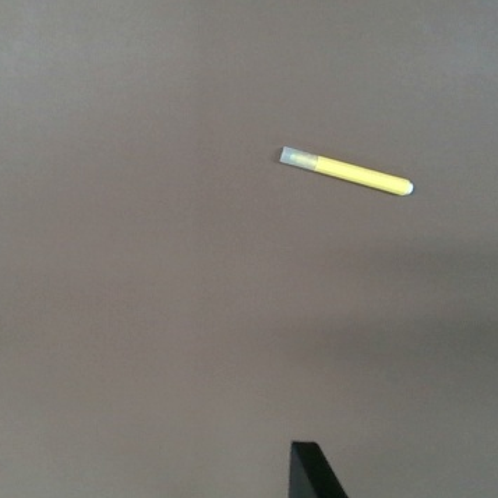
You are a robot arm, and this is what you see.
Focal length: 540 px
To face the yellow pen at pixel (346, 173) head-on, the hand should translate 0.189 m to the right and 0.098 m up.
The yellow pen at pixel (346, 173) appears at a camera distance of 0.538 m.
